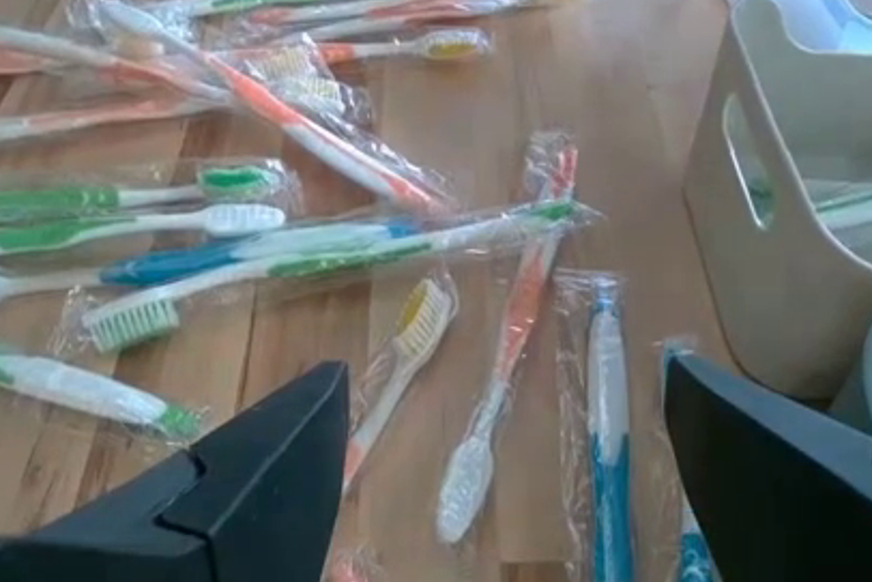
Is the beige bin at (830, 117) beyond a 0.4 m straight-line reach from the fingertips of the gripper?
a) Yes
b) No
b
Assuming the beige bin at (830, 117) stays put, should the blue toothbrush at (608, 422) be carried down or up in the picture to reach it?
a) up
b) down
a
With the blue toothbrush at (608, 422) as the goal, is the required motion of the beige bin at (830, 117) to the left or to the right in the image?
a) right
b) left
b
